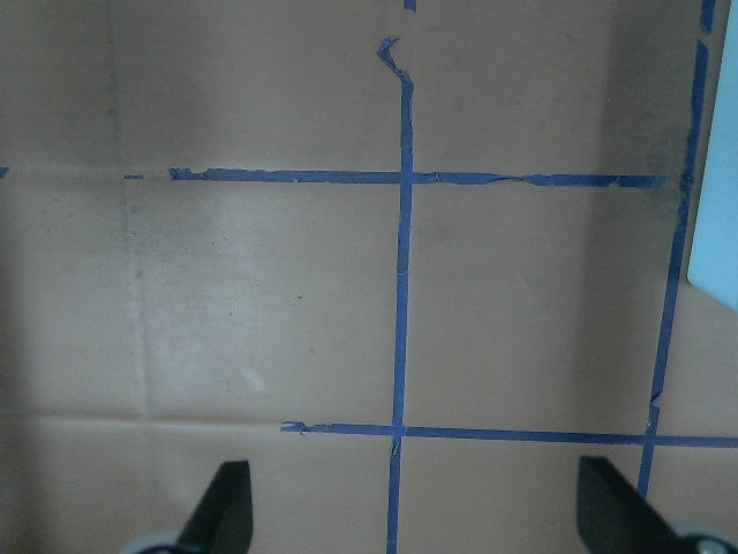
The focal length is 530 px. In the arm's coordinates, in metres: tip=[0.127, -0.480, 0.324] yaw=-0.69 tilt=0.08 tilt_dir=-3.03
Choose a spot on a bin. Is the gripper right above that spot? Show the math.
Bin: at (715, 231)
Where the gripper would land: (406, 286)
Gap right in the image ≈ 0.248 m
Gap up in the image ≈ 0.050 m
Image right, in the arm's axes = (cos(yaw), sin(yaw)) = (cos(-0.69), sin(-0.69)) = (0.771, -0.637)
Image up, in the arm's axes = (-sin(yaw), cos(yaw)) = (0.637, 0.771)
Move = gap right · image right + gap up · image up = 0.248 · (0.771, -0.637) + 0.050 · (0.637, 0.771) = (0.223, -0.119) m
Target = tip + move = (0.127, -0.480) + (0.223, -0.119) = (0.350, -0.599) m
Distance to move = √(0.223² + (-0.119)²) = 0.253 m
Lined up (within 0.02 m)? 0.253 ≥ 0.02, so no
